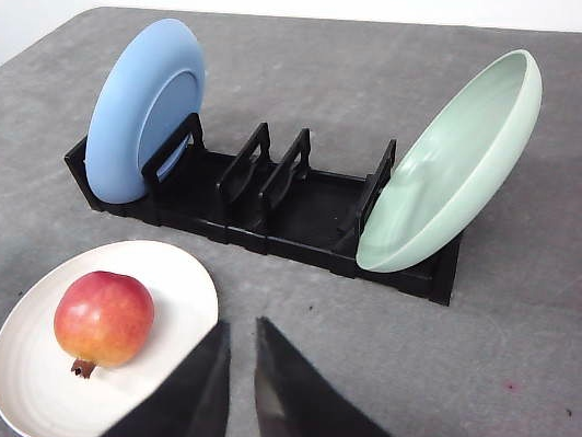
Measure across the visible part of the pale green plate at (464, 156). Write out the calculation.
True size ≈ 17.6 cm
Opposite edges: (373, 270), (536, 65)
Apparent size = √((536 - 373)² + (270 - 65)²) = 262 px
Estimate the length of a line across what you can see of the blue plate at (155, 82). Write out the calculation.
True size ≈ 18.4 cm
Opposite edges: (92, 188), (191, 32)
Apparent size = √((191 - 92)² + (188 - 32)²) = 185 px
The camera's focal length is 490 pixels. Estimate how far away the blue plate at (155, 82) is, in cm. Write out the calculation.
Depth = focal length × true size / apparent size = 490 × 18.4 / 185 = 48.7 cm
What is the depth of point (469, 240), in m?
0.46
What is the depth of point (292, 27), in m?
0.82
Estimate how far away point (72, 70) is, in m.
0.87
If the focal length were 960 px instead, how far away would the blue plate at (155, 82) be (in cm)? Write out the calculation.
Depth = focal length × true size / apparent size = 960 × 18.4 / 185 = 95.5 cm
